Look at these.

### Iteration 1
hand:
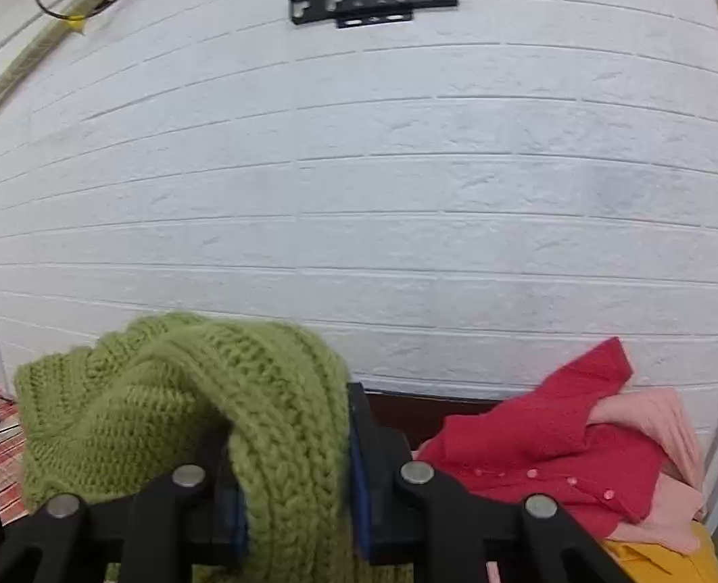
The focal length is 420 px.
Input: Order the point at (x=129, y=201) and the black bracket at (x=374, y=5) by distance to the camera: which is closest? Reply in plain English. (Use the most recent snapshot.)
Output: Looking at the point at (x=129, y=201) and the black bracket at (x=374, y=5), the camera sits closer to the black bracket at (x=374, y=5).

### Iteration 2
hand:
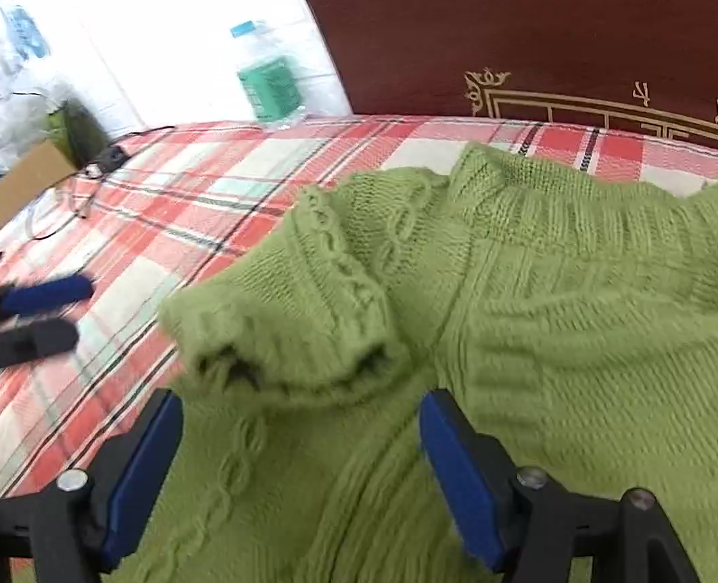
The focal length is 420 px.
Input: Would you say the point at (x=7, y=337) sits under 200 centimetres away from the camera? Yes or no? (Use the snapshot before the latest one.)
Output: yes
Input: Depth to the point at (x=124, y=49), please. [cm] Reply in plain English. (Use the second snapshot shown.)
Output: The point at (x=124, y=49) is at a depth of 63.0 centimetres.
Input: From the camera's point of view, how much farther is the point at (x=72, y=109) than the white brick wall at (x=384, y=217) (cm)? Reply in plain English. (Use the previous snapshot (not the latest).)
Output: From the viewpoint, the point at (x=72, y=109) is farther than the white brick wall at (x=384, y=217) by approximately 16.9 centimetres.
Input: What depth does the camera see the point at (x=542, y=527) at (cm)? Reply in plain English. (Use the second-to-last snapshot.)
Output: The camera sees the point at (x=542, y=527) at a depth of 7.0 centimetres.
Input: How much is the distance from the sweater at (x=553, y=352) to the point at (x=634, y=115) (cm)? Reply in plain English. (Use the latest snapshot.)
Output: The actual distance between the sweater at (x=553, y=352) and the point at (x=634, y=115) is close to 25.0 centimetres.
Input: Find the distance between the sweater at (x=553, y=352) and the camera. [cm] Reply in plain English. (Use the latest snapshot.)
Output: Seen from the camera, the sweater at (x=553, y=352) lies at a depth of 13.6 centimetres.
